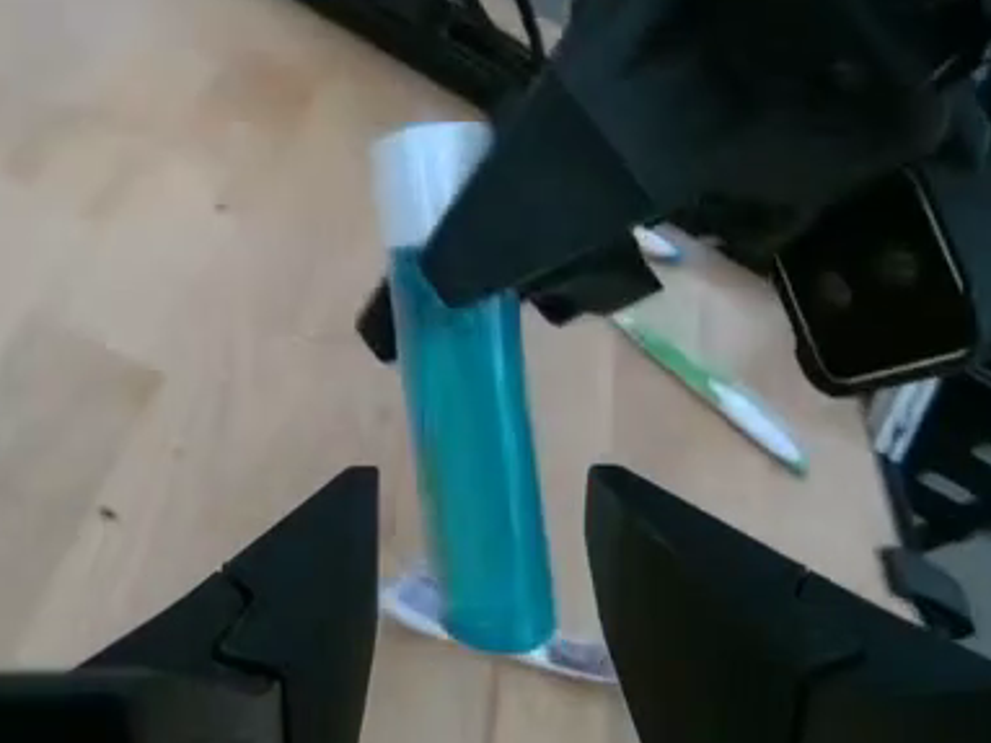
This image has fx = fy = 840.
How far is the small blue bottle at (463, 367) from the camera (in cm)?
13.7
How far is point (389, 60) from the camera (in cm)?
48.2
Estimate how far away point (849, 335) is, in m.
0.191
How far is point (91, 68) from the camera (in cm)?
36.2
